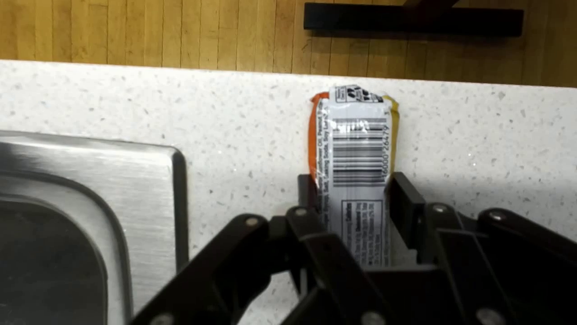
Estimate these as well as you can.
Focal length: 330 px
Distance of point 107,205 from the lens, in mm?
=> Estimated at 183 millimetres.
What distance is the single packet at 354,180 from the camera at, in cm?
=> Maybe 16.2 centimetres.
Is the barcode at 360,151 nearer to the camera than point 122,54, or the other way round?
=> The barcode at 360,151 is the nearer one.
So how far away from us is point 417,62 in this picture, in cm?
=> That's 100.9 centimetres.
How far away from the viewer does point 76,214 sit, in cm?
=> The depth is 18.9 centimetres.
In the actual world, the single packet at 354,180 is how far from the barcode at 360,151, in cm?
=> Close to 1.5 centimetres.
